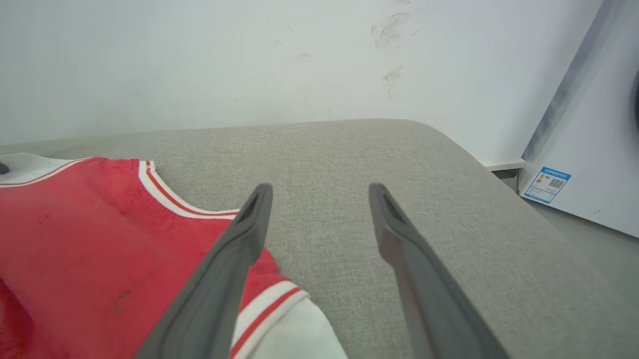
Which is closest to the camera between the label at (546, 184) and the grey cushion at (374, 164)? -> grey cushion
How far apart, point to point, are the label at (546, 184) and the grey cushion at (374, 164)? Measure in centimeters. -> 71
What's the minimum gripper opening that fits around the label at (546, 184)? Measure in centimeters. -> 8
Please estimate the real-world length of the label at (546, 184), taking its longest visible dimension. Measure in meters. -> 0.11
